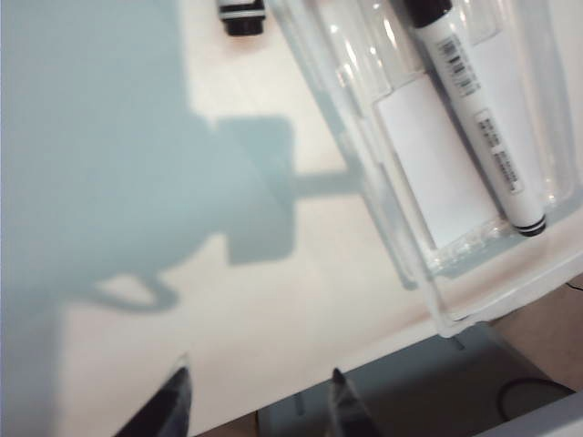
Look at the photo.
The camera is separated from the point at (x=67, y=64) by 5.5 inches.
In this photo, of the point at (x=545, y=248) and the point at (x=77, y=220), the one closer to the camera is the point at (x=77, y=220).
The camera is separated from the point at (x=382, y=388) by 17.1 inches.
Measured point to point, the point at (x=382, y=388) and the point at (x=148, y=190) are 14.2 inches apart.
